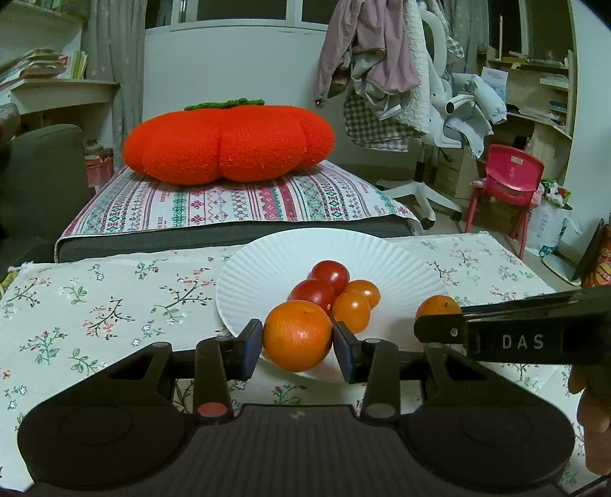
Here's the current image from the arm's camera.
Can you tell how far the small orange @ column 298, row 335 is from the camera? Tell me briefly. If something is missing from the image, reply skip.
0.141 metres from the camera.

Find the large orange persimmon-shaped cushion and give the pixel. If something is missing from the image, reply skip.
column 228, row 143

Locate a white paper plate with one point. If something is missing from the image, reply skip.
column 267, row 263

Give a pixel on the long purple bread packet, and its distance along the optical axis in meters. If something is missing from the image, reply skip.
skip

